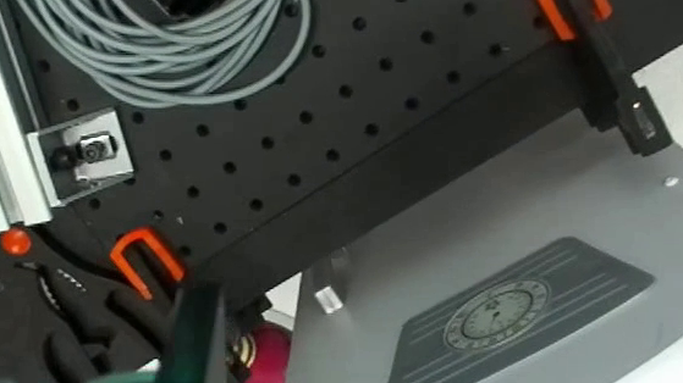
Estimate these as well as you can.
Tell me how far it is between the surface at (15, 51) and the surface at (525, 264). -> 287 millimeters
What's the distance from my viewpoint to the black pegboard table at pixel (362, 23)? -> 472 millimeters
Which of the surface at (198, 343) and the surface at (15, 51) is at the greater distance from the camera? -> the surface at (15, 51)
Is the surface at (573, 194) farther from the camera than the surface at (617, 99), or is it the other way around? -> the surface at (573, 194)
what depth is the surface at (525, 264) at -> 463 millimeters
